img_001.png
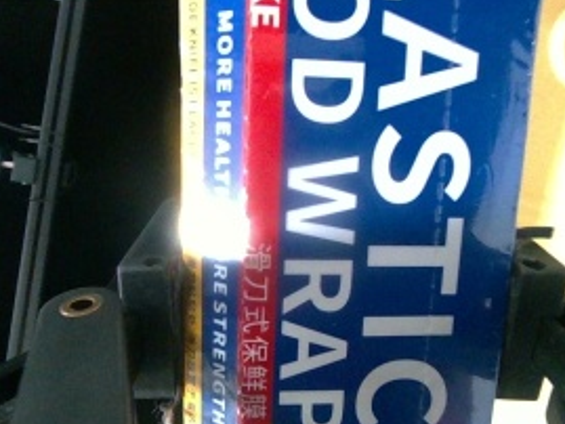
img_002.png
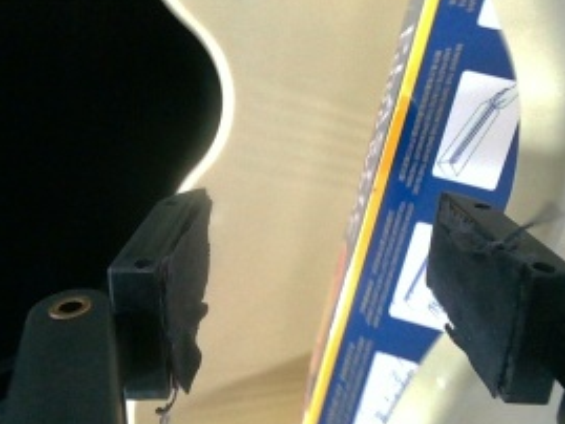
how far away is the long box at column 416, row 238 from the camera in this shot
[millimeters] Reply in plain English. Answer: I'd say 157 millimeters.
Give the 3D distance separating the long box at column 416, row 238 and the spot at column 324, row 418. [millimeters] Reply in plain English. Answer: The distance is about 78 millimeters.
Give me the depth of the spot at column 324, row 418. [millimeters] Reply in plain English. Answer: 175 millimeters.
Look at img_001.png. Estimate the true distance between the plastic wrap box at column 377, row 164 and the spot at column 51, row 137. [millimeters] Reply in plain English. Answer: Close to 848 millimeters.
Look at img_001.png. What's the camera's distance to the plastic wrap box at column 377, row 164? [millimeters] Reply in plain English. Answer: That's 70 millimeters.
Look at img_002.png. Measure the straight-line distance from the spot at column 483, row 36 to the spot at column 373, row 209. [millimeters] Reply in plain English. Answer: It comes to 65 millimeters.
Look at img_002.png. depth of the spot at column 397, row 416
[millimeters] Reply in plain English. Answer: 112 millimeters, roughly.
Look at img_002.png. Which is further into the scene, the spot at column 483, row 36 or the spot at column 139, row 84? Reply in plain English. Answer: Farther: the spot at column 139, row 84
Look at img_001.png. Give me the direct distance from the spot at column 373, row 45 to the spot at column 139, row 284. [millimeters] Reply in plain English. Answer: Best guess: 52 millimeters.
